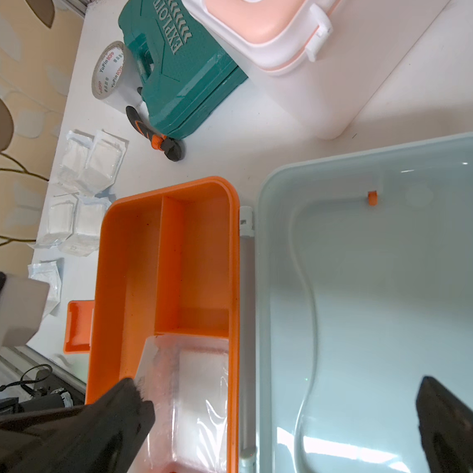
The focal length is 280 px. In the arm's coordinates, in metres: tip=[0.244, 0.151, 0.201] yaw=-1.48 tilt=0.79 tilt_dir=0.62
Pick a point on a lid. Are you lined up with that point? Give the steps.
Lid: at (275, 26)
Going straight down, the gripper lands at: (366, 333)
Gap right in the image ≈ -0.021 m
Gap up in the image ≈ 0.190 m
Image right, in the arm's axes = (cos(yaw), sin(yaw)) = (cos(-1.48), sin(-1.48)) = (0.091, -0.996)
Image up, in the arm's axes = (-sin(yaw), cos(yaw)) = (0.996, 0.091)
Move = gap right · image right + gap up · image up = -0.021 · (0.091, -0.996) + 0.190 · (0.996, 0.091) = (0.187, 0.038) m
Target = tip + move = (0.244, 0.151) + (0.187, 0.038) = (0.431, 0.189) m
Length of the move = √(0.187² + 0.038²) = 0.191 m
Lined up (within 0.02 m)? 0.191 ≥ 0.02, so no
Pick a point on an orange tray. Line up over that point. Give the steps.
Orange tray: at (168, 259)
Going straight down, the gripper lands at: (366, 333)
Gap right in the image ≈ -0.142 m
Gap up in the image ≈ 0.060 m
Image right, in the arm's axes = (cos(yaw), sin(yaw)) = (cos(-1.48), sin(-1.48)) = (0.091, -0.996)
Image up, in the arm's axes = (-sin(yaw), cos(yaw)) = (0.996, 0.091)
Move = gap right · image right + gap up · image up = -0.142 · (0.091, -0.996) + 0.060 · (0.996, 0.091) = (0.047, 0.147) m
Target = tip + move = (0.244, 0.151) + (0.047, 0.147) = (0.291, 0.298) m
Length of the move = √(0.047² + 0.147²) = 0.154 m
Lined up to begin with (within 0.02 m)? 0.154 ≥ 0.02, so no
